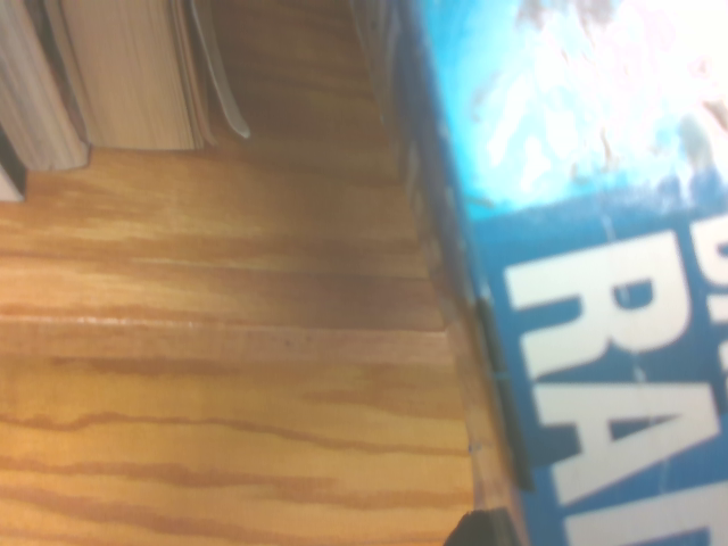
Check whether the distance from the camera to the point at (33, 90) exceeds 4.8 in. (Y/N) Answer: Y
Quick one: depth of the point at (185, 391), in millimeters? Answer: Approx. 500 mm
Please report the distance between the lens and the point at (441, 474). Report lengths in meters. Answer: Approx. 0.526 m
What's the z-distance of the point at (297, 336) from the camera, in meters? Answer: Approx. 0.186 m
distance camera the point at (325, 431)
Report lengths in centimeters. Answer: Approx. 51.6 cm
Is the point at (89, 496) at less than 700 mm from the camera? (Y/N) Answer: Y
